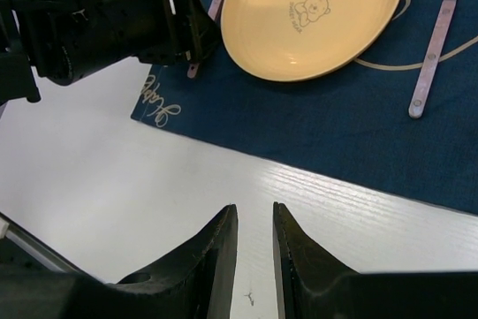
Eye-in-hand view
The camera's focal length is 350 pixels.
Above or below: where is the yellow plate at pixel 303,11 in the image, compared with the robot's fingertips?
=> above
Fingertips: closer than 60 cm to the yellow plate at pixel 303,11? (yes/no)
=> yes
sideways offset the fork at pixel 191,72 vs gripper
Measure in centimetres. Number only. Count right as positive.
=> -9
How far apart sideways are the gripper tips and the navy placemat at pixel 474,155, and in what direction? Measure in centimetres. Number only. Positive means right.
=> +17
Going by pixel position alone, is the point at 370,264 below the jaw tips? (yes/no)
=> yes
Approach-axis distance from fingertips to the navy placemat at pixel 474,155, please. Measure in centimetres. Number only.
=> 10
